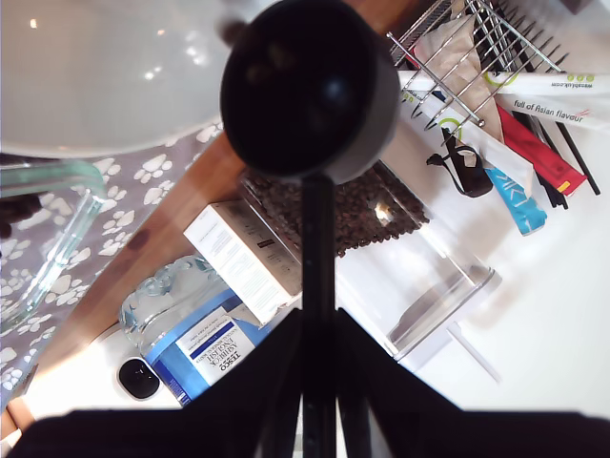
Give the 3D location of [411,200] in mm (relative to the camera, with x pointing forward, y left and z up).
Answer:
(476, -110, 34)

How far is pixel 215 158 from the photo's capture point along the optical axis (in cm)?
41.4

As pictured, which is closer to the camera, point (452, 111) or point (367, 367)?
point (367, 367)

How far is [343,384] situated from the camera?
110 millimetres

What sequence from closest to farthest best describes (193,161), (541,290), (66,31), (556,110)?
(66,31), (193,161), (556,110), (541,290)

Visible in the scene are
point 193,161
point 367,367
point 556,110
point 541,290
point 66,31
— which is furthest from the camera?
point 541,290

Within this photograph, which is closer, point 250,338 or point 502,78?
point 502,78

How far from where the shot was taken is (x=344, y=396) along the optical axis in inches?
4.30

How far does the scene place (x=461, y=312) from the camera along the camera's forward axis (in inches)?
17.56

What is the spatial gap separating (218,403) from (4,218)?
170 millimetres

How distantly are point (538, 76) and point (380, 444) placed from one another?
0.462m

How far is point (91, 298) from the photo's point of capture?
472 mm

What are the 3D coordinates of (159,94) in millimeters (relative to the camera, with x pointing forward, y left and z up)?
(130, 45, 41)

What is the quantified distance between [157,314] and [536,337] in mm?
479

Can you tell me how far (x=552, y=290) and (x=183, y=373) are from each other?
46.7 cm

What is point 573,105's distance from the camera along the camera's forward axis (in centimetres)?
42.3

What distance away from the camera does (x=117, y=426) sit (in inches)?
2.19

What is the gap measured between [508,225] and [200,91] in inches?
19.38

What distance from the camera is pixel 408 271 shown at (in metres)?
0.575

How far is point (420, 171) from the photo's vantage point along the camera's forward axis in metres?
0.545

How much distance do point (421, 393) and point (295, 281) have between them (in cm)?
42.8

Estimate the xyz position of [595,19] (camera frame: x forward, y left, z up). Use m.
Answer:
(0.475, -0.313, 0.234)

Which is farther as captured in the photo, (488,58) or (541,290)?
(541,290)
